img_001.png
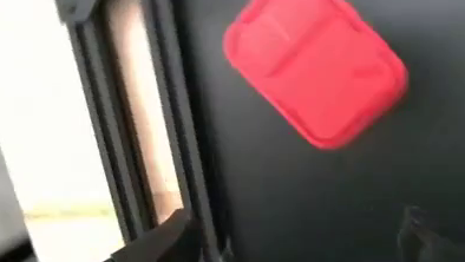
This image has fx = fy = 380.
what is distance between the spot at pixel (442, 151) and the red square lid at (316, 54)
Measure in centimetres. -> Roughly 12.7 centimeters in a straight line.
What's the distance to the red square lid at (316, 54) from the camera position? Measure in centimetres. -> That's 14.4 centimeters.
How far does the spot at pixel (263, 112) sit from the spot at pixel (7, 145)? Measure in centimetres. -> My estimate is 21.8 centimeters.
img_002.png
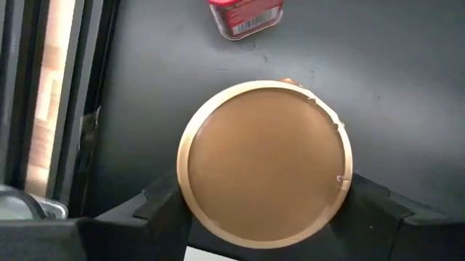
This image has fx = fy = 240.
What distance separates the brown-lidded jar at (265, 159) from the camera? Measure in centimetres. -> 8.5 centimeters or so.
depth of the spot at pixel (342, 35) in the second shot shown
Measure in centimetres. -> It's roughly 17.3 centimeters from the lens.
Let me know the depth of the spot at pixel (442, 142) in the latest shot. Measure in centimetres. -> It's about 18.4 centimeters away.
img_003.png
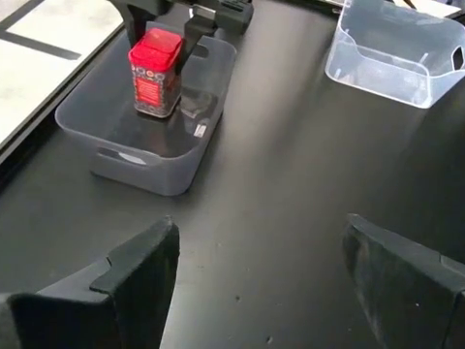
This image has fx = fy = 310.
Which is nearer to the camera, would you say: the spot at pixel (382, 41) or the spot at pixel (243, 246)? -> The closer one is the spot at pixel (243, 246).
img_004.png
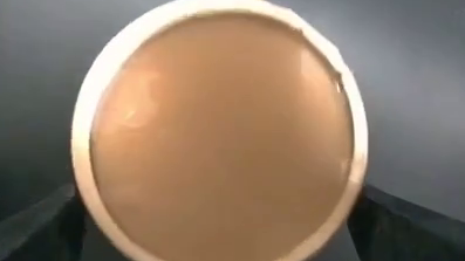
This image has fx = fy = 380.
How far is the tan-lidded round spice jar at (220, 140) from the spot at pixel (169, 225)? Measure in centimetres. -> roughly 2.3 centimeters
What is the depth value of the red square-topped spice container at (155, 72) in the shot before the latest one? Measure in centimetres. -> Approximately 34.9 centimeters.
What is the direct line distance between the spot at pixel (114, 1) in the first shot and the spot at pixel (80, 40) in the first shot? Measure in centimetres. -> About 3.4 centimeters.
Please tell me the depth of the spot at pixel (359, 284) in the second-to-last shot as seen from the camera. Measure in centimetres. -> It's about 9.2 centimeters away.
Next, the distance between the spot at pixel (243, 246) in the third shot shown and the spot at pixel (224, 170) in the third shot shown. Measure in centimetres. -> Just about 10.0 centimeters.
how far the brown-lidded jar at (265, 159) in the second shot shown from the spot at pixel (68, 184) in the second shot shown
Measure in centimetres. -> My estimate is 18.1 centimeters.
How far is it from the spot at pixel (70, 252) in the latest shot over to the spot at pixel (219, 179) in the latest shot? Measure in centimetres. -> Somewhere around 4.0 centimeters.
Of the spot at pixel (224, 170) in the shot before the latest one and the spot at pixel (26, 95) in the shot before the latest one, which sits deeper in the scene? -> The spot at pixel (26, 95) in the shot before the latest one is further.
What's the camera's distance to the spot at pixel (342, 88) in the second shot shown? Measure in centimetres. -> About 18.0 centimeters.
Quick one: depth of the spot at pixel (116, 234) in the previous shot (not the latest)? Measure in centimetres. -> Close to 32.8 centimeters.
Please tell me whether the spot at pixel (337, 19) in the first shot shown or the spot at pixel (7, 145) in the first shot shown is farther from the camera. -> That's the spot at pixel (7, 145) in the first shot shown.
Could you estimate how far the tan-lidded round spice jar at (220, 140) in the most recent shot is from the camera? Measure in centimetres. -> Looks like 8.9 centimeters.
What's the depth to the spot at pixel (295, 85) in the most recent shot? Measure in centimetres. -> Estimated at 9.2 centimeters.
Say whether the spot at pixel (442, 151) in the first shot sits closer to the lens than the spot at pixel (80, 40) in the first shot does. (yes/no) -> yes
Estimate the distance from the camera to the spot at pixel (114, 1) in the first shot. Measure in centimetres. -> The spot at pixel (114, 1) in the first shot sits about 26.6 centimeters away.
